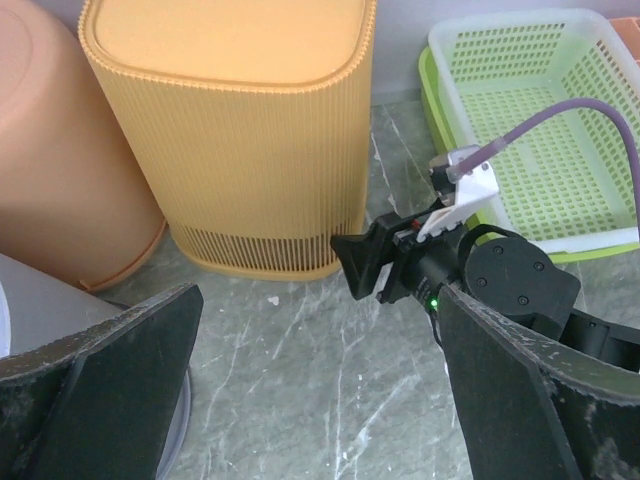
**Question:** Along the gripper's forward direction, how far do the fingertips have left to the bin at <233, 120>, in centimeters? No need to be exact.
**Answer:** Roughly 18cm ahead of the tips.

**Question:** Is the bin at <233, 120> left or right of the gripper, and by how much, in centimeters? No need to be exact.
**Answer:** From here, 7cm to the left.

